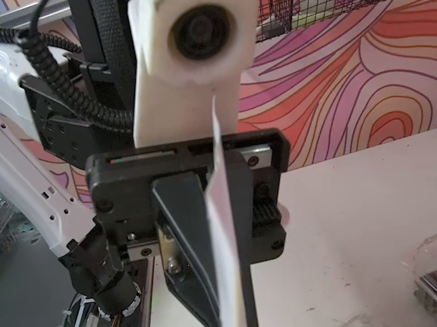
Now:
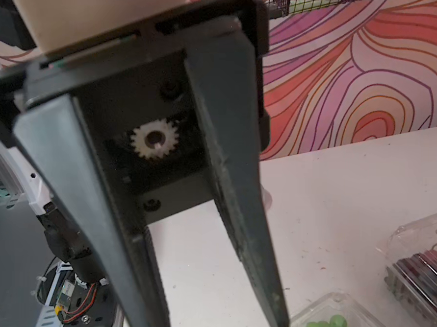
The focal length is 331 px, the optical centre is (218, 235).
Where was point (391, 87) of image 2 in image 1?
[405, 87]
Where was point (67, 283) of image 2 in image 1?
[91, 316]
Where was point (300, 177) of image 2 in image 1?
[317, 189]
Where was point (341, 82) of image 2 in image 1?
[352, 87]
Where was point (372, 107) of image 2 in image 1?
[386, 109]
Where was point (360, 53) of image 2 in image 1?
[370, 56]
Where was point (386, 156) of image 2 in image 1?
[406, 159]
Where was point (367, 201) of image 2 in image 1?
[389, 209]
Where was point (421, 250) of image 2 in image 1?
out of view
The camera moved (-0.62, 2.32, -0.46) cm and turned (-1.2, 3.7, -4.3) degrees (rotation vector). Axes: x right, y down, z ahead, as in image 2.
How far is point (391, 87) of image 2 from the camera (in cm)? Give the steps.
Same point in image 1: (405, 87)
Lens distortion: small, but non-square pixels can throw off triangulation
Estimated depth ~ 71.3 cm
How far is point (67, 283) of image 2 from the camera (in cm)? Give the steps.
Same point in image 1: (91, 316)
Lens distortion: small, but non-square pixels can throw off triangulation
Estimated depth ~ 51.0 cm
